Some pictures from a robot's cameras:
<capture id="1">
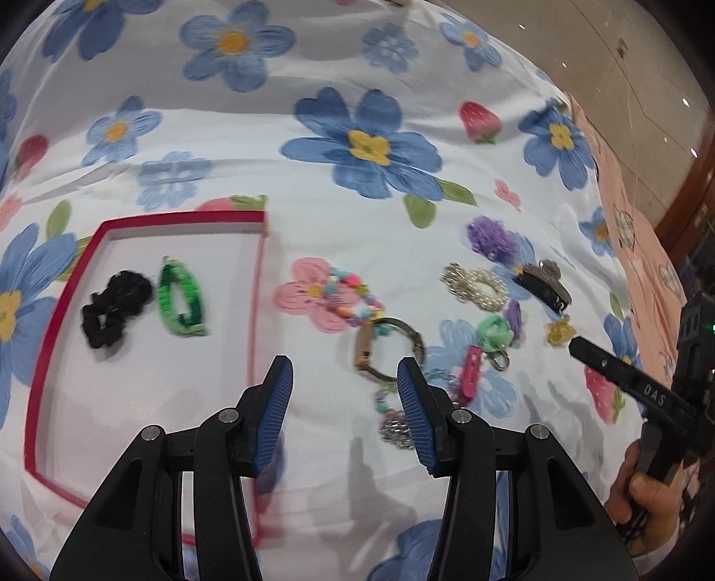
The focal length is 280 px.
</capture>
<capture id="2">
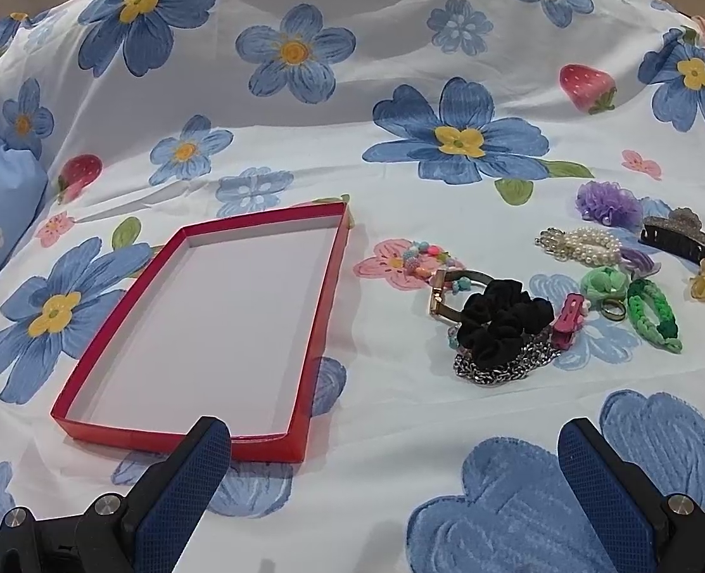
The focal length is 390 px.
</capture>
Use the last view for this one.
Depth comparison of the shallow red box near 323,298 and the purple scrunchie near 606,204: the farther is the purple scrunchie.
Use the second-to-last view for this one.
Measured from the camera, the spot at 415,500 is 149 mm away.
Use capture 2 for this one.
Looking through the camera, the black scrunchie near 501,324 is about 243 mm away.
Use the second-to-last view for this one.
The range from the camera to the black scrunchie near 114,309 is 182 mm.
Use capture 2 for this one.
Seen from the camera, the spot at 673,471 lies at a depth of 140 mm.
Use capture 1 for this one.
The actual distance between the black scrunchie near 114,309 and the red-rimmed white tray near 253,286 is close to 137 mm.
